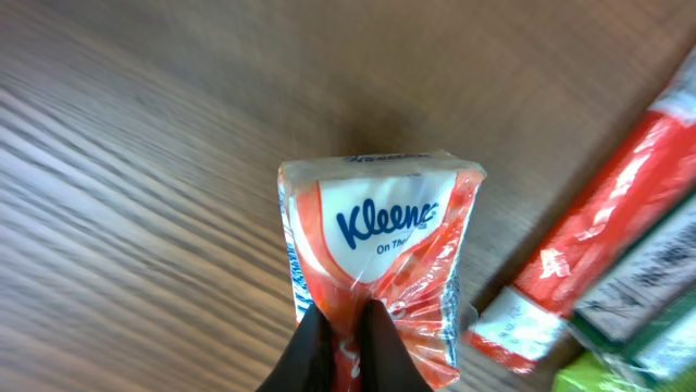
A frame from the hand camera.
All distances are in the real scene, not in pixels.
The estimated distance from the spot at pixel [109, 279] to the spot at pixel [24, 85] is 2.7 inches.
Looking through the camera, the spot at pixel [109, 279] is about 5.1 inches away.
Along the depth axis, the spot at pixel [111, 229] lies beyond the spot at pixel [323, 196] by 1.7 inches.
